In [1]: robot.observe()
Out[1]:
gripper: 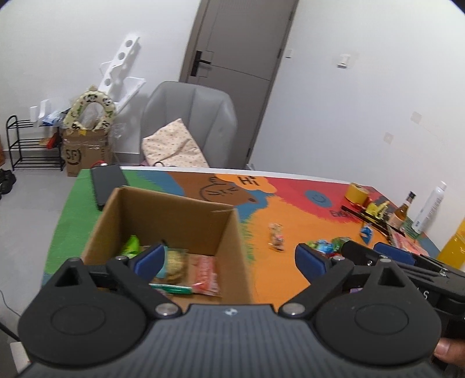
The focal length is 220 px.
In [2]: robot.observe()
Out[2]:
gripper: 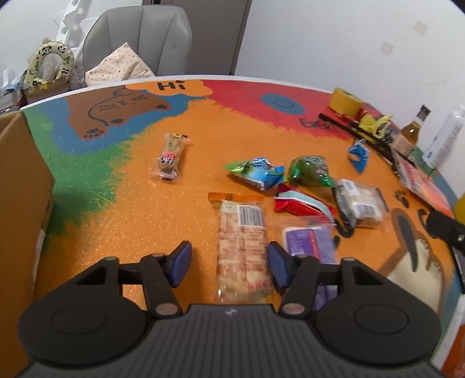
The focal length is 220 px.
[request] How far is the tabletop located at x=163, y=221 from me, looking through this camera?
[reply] 18.0 centimeters
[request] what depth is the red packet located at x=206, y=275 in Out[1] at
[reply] 28.3 centimeters
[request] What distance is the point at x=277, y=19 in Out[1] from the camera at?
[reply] 150.1 centimeters
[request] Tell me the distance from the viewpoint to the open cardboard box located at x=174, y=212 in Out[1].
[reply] 27.3 centimeters
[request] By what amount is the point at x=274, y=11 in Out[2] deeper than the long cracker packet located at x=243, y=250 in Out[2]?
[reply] 93.9 centimeters
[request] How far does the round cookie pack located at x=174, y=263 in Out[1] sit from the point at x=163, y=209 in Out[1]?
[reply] 7.1 centimeters
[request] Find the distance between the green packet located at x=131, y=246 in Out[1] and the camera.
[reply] 25.0 centimeters
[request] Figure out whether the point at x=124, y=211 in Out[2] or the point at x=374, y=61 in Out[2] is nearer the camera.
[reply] The point at x=124, y=211 in Out[2]
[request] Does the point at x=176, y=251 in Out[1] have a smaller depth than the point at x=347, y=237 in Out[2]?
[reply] Nope
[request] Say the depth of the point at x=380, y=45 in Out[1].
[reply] 79.4 centimeters
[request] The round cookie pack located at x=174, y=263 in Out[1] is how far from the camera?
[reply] 26.5 centimeters
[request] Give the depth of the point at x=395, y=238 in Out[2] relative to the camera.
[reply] 22.1 centimeters
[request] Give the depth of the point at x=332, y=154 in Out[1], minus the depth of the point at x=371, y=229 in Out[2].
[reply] 103.9 centimeters
